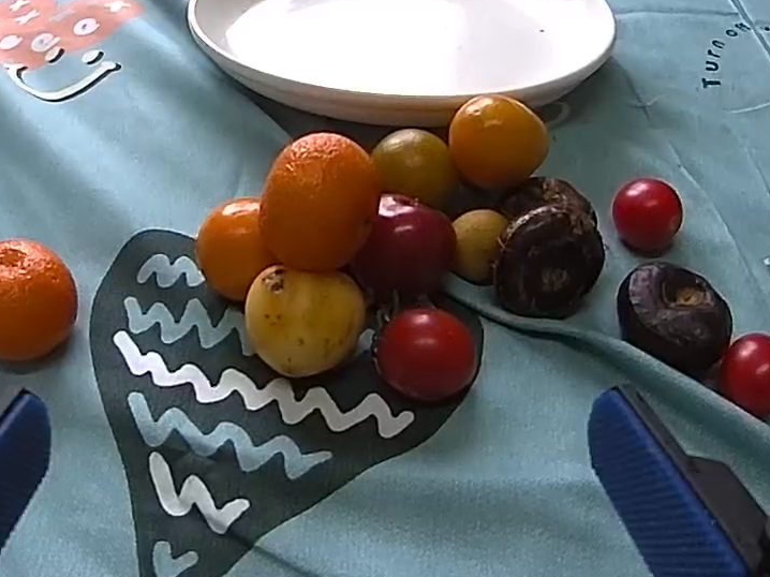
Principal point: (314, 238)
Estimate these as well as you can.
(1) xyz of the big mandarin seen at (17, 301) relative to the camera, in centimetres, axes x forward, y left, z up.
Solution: (21.0, 10.4, -3.5)
